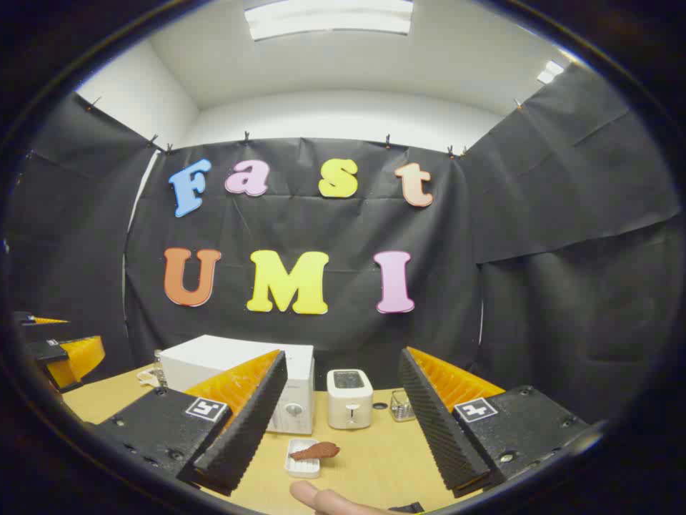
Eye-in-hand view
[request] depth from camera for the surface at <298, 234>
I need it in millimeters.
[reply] About 1028 millimeters from the camera.
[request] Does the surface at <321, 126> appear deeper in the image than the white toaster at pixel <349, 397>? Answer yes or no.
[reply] Yes.
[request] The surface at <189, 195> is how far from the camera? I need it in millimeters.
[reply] That's 936 millimeters.
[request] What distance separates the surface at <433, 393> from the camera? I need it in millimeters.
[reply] Estimated at 85 millimeters.
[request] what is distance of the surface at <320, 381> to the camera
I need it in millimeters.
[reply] 862 millimeters, roughly.
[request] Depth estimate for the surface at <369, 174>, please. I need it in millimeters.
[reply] Maybe 1123 millimeters.
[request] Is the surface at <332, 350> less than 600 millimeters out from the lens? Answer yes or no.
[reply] No.
